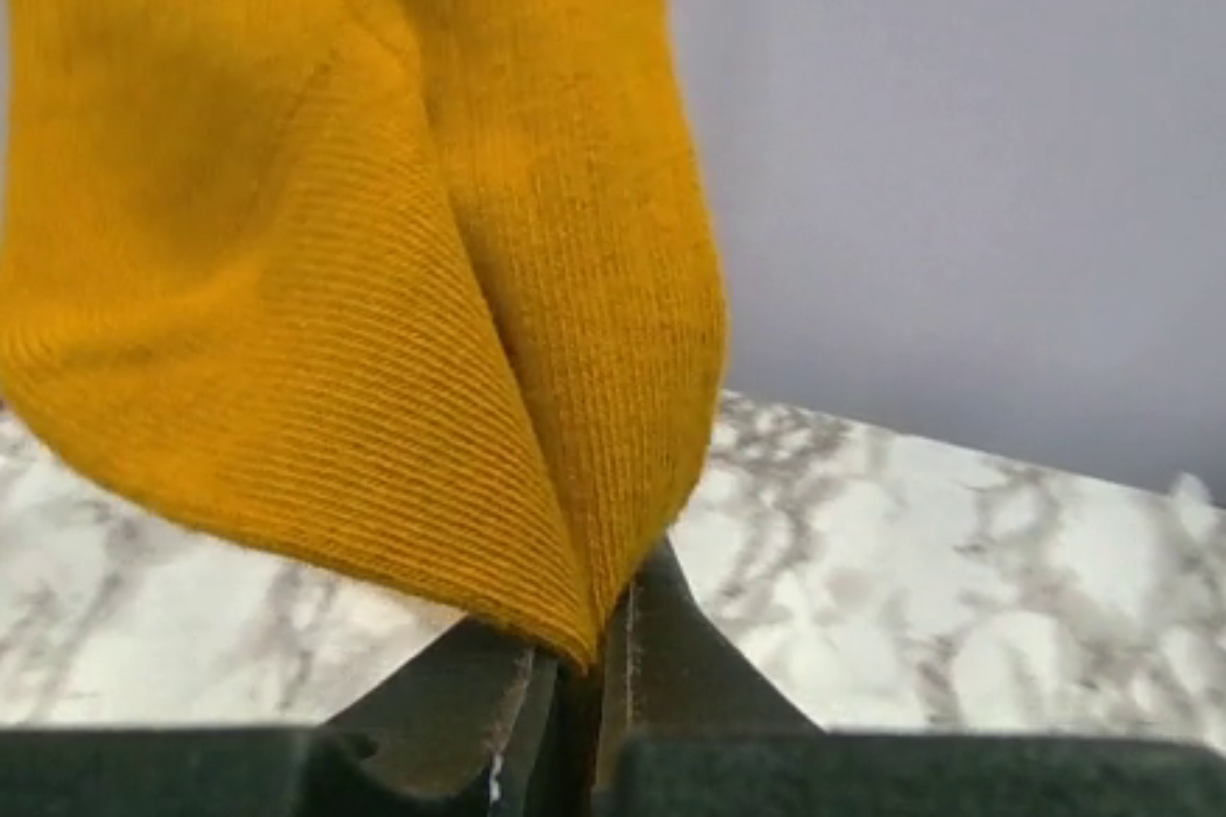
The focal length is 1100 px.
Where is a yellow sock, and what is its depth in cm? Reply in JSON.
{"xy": [354, 292], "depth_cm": 9.8}
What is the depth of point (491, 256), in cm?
10.2
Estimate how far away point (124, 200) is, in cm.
10.7
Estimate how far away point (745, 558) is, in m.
0.546
